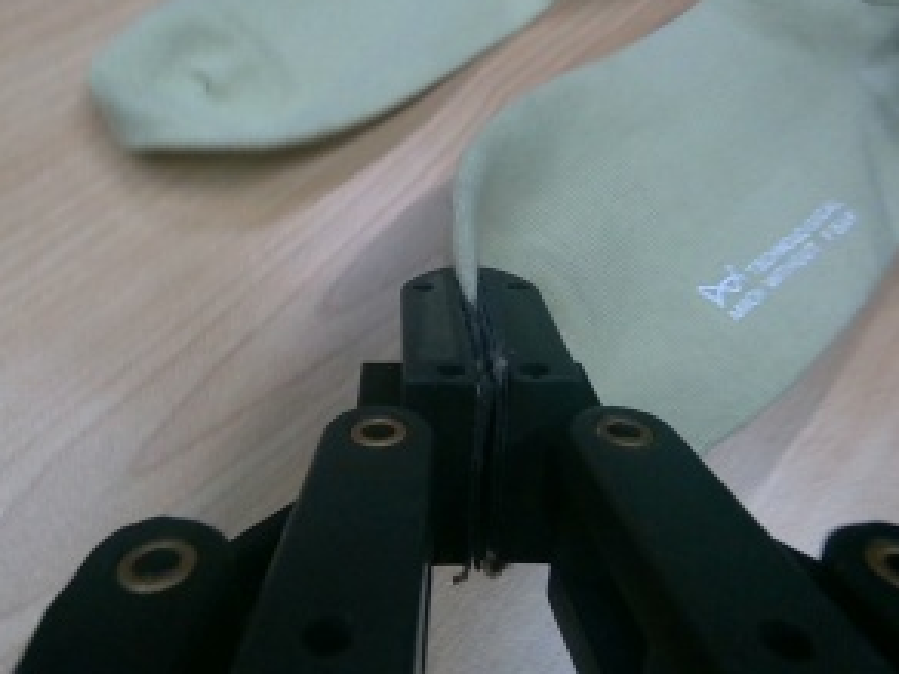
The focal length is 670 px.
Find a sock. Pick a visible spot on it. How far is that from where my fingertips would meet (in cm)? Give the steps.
Where the fingertips would meet: at (460, 343), depth ≈ 11.2 cm
Sock: at (700, 189), depth ≈ 16.0 cm
Forward = object depth − fingertip depth = 16.0 − 11.2 = 4.8 cm
Right of the fingertips ≈ 6.2 cm
Down from the fingertips ≈ -3.4 cm
Total distance = √(forward² + right² + down²) = √(4.8² + 6.2² + (-3.4)²) = 8.5 cm
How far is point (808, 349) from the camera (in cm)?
14.3
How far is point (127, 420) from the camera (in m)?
0.129
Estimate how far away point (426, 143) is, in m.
0.171
